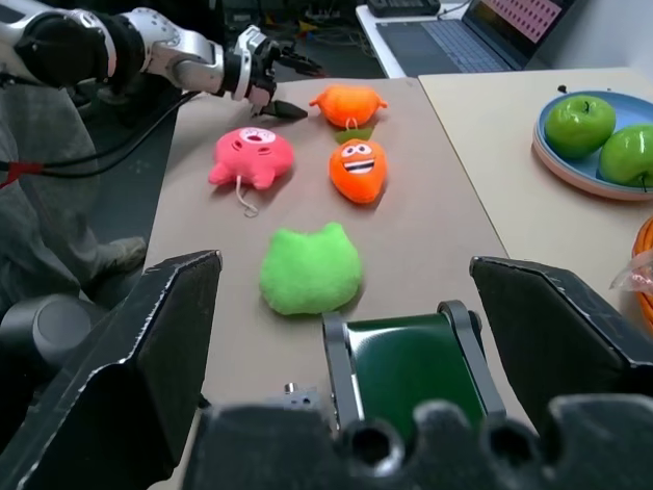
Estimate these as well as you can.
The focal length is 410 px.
the surface at x=544, y=256 distance from lens ... 45 cm
the surface at x=555, y=218 distance from lens ... 49 cm
the surface at x=519, y=168 distance from lens ... 55 cm
